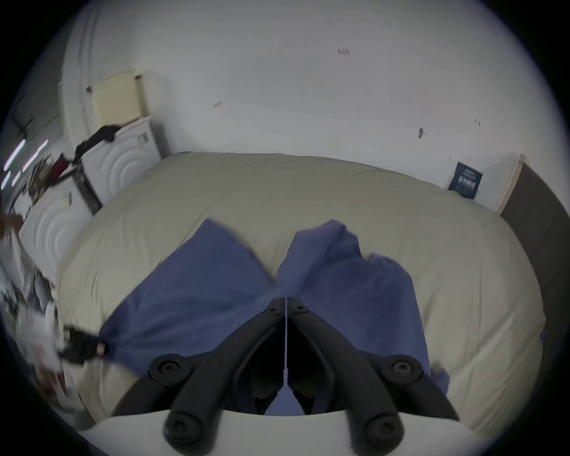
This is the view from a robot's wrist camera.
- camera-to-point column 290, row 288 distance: 247 millimetres.
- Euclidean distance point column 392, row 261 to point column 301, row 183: 333 millimetres.
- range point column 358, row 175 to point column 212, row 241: 497 millimetres.
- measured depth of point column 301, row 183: 493 millimetres.
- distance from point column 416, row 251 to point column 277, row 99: 762 millimetres.
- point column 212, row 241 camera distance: 340 millimetres.
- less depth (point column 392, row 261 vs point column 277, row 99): Point column 392, row 261.
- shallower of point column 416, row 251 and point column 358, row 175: Point column 416, row 251.
